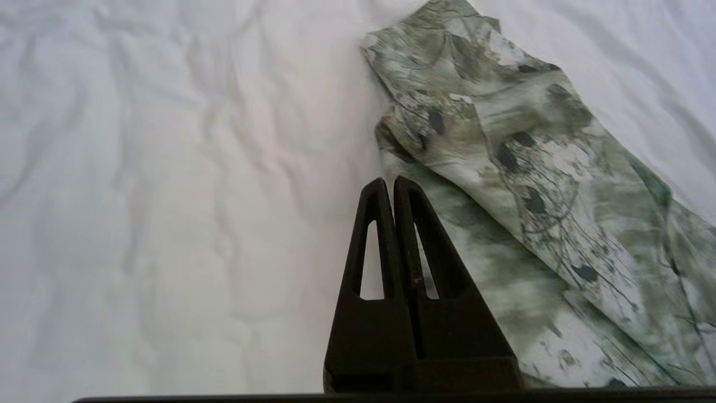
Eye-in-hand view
Input: Estimate the real-world distance between the spot at pixel (x=64, y=185) and the spot at pixel (x=18, y=291). (Unit: cm)
Output: 7.9
Input: Not the pixel distance, the real one: how far is the spot at pixel (x=330, y=241) from the spot at pixel (x=67, y=326)? (Unit: cm)
Output: 19.2
Input: Measure how far the spot at pixel (x=594, y=220) and the spot at pixel (x=299, y=98) are from each other. (Unit: cm)
Output: 26.8
Input: Given the spot at pixel (x=67, y=326) and the spot at pixel (x=564, y=120), return the one farther from the camera.
Output: spot at pixel (x=564, y=120)
